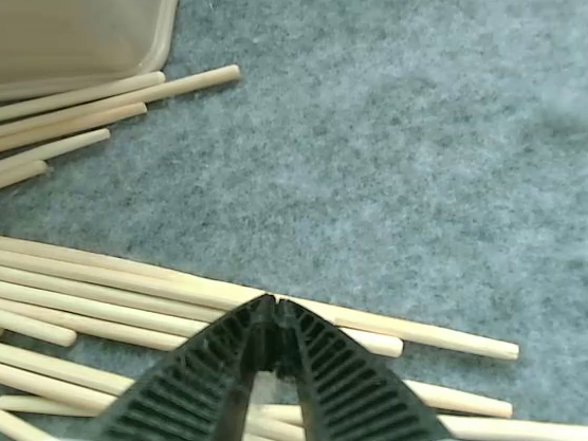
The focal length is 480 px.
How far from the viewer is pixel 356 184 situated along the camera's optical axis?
0.17 m

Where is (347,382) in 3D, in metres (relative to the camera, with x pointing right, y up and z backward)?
(0.010, -0.032, -0.093)

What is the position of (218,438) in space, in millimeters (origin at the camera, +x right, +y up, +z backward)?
(-13, -37, -82)

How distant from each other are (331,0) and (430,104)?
0.07m

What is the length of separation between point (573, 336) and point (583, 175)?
0.168 feet

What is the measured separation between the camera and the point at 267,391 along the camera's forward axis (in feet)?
0.47

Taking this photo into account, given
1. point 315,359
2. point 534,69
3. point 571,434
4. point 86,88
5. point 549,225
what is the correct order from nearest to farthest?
point 315,359 → point 571,434 → point 549,225 → point 534,69 → point 86,88

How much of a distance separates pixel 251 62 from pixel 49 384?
0.448 ft

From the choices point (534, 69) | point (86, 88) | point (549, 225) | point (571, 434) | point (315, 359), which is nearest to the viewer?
point (315, 359)

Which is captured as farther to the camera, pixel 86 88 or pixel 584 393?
pixel 86 88

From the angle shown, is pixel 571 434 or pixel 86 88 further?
pixel 86 88

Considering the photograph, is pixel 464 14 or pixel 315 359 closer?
pixel 315 359

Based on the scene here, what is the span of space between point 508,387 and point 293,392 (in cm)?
6.1

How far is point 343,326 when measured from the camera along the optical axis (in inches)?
5.67

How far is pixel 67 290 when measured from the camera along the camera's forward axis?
168 millimetres

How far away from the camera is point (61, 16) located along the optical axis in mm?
170

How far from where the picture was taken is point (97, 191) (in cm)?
18.7

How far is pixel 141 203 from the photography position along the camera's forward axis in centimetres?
18.1

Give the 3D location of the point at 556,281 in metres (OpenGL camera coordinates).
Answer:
(0.078, -0.018, -0.140)

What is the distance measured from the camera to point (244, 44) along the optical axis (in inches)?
7.82

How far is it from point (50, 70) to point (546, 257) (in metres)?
0.20

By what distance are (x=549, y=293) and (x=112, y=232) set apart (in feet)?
0.49

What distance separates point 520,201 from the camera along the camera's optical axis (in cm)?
15.0
